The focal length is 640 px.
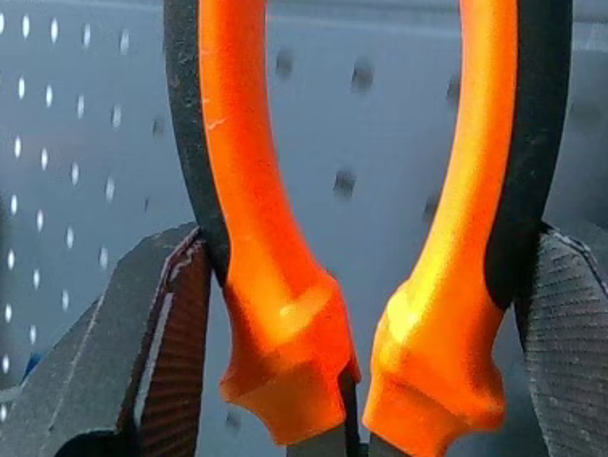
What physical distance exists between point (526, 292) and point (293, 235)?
1.33 inches

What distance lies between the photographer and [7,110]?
26.4 cm

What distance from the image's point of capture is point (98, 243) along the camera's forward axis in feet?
0.735

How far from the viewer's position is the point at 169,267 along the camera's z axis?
0.079 metres

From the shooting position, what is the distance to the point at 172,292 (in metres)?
0.075

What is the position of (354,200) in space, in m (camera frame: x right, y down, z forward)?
(0.012, -0.007, 0.148)

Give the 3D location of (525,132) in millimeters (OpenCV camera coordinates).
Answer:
(26, -11, 75)

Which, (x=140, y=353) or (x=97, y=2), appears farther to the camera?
(x=97, y=2)

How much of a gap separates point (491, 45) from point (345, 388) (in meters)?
0.051

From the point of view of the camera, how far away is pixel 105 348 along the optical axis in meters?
0.068

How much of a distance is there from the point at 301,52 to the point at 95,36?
0.096 meters

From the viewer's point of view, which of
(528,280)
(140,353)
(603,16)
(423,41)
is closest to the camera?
(140,353)

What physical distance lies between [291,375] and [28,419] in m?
0.036

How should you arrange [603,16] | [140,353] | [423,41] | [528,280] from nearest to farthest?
[140,353] → [528,280] → [603,16] → [423,41]

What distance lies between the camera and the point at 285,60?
0.158 meters

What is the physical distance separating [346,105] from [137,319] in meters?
0.090

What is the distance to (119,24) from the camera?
204 millimetres

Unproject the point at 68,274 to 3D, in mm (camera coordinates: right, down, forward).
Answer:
(-90, 17, 241)

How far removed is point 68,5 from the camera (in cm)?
22.4

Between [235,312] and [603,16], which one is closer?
[235,312]

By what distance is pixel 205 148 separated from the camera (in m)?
0.083

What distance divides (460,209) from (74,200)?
0.606 feet

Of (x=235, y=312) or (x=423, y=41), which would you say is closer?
(x=235, y=312)
